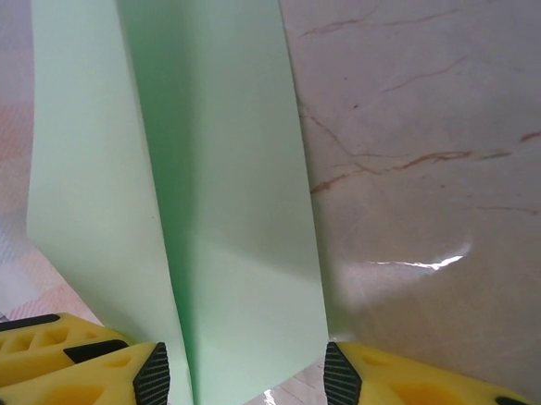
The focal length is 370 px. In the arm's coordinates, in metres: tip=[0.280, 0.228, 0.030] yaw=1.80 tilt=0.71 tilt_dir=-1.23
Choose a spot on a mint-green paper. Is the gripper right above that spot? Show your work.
Mint-green paper: at (210, 69)
Going straight down, the gripper lands at: (287, 319)
Gap right in the picture ≈ -0.027 m
Gap up in the picture ≈ 0.066 m
Picture right, in the arm's axes = (cos(yaw), sin(yaw)) = (cos(1.80), sin(1.80)) = (-0.227, 0.974)
Picture up, in the arm's axes = (-sin(yaw), cos(yaw)) = (-0.974, -0.227)
Move = gap right · picture right + gap up · picture up = -0.027 · (-0.227, 0.974) + 0.066 · (-0.974, -0.227) = (-0.058, -0.041) m
Target = tip + move = (0.280, 0.228) + (-0.058, -0.041) = (0.222, 0.187) m
Distance to move = √((-0.058)² + (-0.041)²) = 0.071 m
Lined up (within 0.02 m)? 0.071 ≥ 0.02, so no
